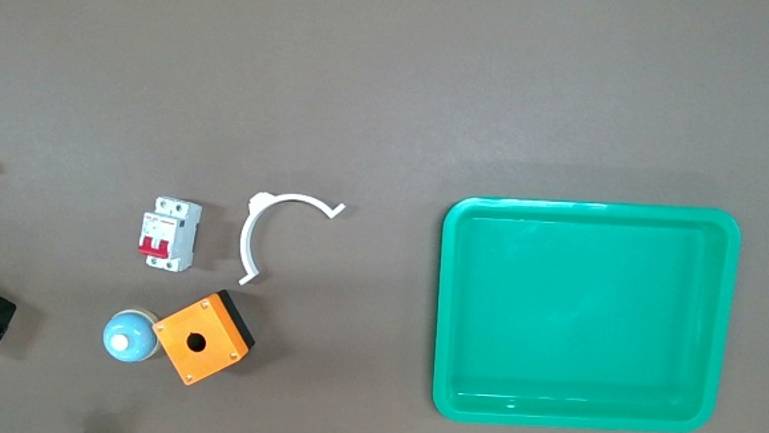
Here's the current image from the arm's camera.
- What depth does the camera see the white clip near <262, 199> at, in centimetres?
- 58.4 centimetres, roughly.
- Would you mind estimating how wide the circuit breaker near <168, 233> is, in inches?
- Just about 2.3 inches.
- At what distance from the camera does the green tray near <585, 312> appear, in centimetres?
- That's 60.9 centimetres.
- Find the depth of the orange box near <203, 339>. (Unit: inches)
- 22.6 inches.
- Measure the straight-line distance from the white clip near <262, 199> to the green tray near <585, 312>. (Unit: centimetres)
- I'd say 39.9 centimetres.
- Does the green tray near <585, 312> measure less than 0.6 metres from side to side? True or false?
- True.
